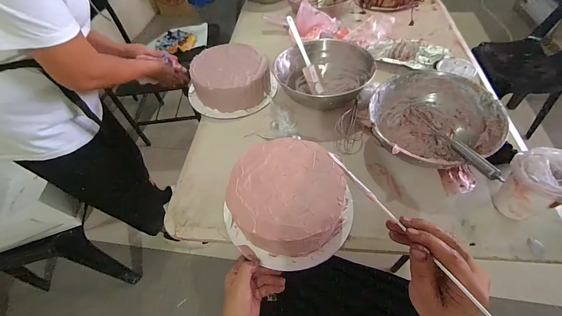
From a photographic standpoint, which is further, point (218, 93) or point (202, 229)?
point (218, 93)

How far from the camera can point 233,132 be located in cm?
64.8

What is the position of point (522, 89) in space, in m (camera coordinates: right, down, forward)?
(1.330, -0.379, 1.468)

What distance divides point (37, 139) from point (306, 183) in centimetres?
58.8

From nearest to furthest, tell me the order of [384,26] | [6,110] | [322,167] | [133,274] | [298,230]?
[298,230], [322,167], [6,110], [384,26], [133,274]

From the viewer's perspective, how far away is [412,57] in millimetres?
726

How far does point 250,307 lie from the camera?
1.399 feet

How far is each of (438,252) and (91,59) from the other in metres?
0.687

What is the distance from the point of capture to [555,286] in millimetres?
1259

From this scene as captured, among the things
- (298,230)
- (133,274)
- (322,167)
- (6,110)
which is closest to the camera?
(298,230)

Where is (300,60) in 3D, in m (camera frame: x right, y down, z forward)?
(0.052, -0.266, 0.726)

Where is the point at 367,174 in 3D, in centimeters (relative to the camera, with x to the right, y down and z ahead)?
(17.9, 3.4, 54.9)

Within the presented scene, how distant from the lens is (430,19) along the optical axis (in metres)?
0.886

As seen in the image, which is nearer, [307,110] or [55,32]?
[55,32]

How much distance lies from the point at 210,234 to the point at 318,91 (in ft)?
1.485

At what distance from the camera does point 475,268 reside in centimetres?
24.4

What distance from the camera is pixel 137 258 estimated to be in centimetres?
117.1

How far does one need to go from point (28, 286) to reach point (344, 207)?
4.487 ft

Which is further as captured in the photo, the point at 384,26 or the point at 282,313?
the point at 384,26

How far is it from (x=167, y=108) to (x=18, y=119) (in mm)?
1163

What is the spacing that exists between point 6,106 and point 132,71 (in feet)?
0.819

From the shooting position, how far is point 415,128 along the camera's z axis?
58.4 cm

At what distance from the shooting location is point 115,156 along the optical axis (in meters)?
0.924
